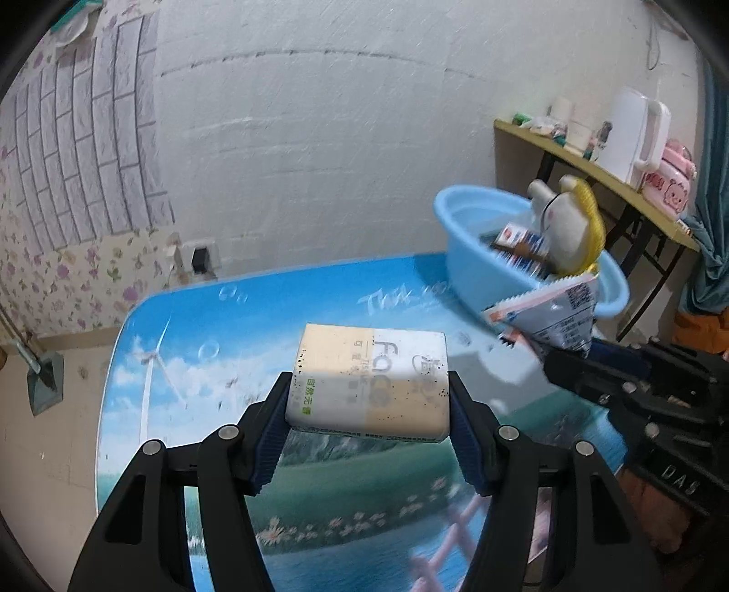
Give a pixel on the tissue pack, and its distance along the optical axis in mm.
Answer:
(372, 380), 104 mm

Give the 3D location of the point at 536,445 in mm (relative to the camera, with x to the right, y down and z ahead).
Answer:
(57, 47, 72)

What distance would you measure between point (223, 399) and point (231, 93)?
61.6 centimetres

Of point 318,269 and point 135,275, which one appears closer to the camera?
point 318,269

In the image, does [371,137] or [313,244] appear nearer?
[371,137]

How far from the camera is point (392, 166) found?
2.224ft

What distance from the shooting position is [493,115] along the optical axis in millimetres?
611

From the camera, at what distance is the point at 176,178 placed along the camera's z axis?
1.705 feet

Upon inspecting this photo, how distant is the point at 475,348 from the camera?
25.9cm

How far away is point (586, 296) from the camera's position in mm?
102

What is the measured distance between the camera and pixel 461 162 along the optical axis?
27.91 inches

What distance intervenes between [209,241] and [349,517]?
2.445ft

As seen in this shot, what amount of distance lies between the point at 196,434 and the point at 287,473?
0.078 meters

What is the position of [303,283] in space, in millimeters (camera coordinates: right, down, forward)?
(-69, -23, 306)

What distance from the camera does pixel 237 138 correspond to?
0.512 metres

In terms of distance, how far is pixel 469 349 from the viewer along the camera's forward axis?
25.8cm

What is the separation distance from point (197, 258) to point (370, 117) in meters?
0.571
